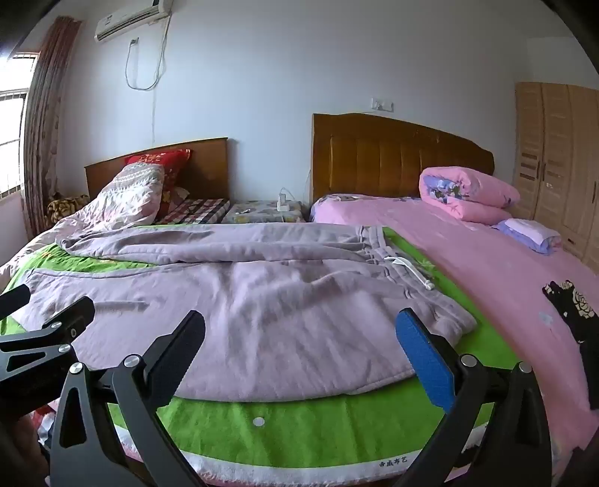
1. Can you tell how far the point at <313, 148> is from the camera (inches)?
The point at <313, 148> sits about 58.1 in away.
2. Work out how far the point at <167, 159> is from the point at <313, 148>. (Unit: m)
Roughly 1.025 m in a straight line.
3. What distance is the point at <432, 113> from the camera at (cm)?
Somewhere near 147.8 cm.
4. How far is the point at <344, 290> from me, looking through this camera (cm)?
The depth is 32.7 cm.
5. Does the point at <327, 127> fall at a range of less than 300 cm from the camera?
yep
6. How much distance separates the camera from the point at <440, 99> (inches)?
Roughly 56.0 in from the viewpoint.
